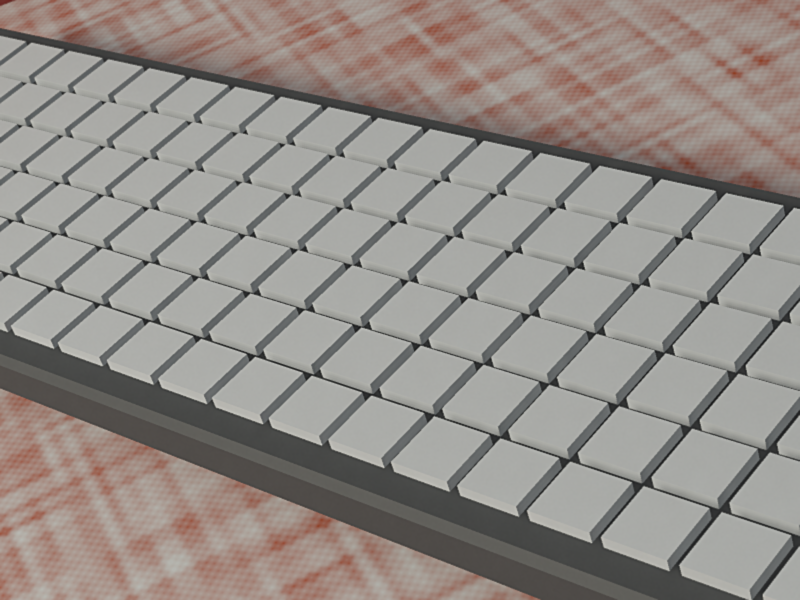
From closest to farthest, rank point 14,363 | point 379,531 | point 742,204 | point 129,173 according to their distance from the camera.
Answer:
point 379,531
point 742,204
point 14,363
point 129,173

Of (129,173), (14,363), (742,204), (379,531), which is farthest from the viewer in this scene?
(129,173)

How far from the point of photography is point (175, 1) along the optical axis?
0.690m

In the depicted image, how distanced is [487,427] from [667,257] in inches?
2.58

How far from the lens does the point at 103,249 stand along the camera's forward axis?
543 millimetres

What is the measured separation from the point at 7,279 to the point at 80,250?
0.021 meters

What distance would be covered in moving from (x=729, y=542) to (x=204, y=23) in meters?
0.335

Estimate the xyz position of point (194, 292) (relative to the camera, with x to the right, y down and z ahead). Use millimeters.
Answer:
(-53, -2, 515)

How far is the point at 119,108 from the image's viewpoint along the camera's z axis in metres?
0.604

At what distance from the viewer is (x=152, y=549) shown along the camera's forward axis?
46.7 centimetres

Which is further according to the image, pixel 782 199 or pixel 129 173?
pixel 129 173

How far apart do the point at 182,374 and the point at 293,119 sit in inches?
4.36

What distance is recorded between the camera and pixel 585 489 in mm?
420

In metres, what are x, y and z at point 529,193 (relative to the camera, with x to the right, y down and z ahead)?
(0.033, -0.027, 0.512)

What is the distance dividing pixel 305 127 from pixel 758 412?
19.0 cm

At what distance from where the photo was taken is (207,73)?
613 mm

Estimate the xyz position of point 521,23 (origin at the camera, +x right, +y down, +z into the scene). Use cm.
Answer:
(3.7, -8.5, 61.6)

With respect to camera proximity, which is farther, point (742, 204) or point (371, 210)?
point (371, 210)

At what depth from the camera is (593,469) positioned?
1.405ft

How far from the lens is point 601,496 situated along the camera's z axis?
417 mm

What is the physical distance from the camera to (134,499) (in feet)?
1.584

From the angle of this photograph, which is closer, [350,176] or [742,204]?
[742,204]

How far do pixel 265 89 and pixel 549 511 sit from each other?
0.220 m
